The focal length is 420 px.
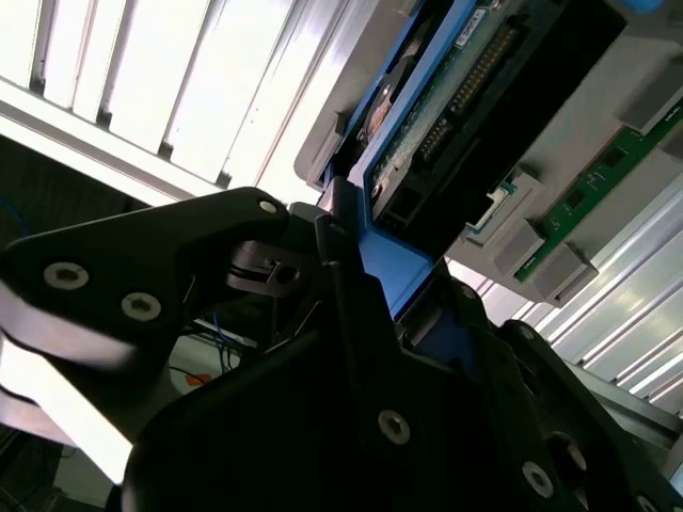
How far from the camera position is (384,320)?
3.45 inches

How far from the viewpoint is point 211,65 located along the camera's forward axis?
0.774ft

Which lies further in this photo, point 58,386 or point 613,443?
point 613,443

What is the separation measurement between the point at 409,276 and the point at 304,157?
0.151 metres

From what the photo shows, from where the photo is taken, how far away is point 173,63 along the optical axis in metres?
0.236

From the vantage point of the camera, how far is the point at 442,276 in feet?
0.420

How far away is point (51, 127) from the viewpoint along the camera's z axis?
10.25 inches

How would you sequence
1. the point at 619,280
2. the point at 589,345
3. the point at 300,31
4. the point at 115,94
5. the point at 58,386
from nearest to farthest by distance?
the point at 58,386 → the point at 300,31 → the point at 115,94 → the point at 619,280 → the point at 589,345

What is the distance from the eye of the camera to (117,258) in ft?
0.240

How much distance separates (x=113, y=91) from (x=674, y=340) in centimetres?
43.8

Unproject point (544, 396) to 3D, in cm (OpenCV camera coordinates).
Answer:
(5.1, 3.5, 10.4)

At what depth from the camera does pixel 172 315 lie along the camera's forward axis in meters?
0.068

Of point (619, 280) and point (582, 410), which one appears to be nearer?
point (582, 410)

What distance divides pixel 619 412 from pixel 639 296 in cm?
13.6

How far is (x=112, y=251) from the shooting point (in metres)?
0.074

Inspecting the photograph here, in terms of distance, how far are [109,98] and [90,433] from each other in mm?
242

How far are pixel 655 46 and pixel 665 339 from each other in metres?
0.229

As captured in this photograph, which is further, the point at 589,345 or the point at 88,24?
the point at 589,345

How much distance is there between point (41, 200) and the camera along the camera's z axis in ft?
3.932

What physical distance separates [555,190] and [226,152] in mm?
205

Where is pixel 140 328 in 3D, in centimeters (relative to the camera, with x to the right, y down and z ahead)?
(-3.0, 1.1, 6.4)

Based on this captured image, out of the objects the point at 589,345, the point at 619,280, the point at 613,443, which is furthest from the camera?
the point at 589,345

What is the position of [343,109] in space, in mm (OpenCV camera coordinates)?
(2, -82, 240)
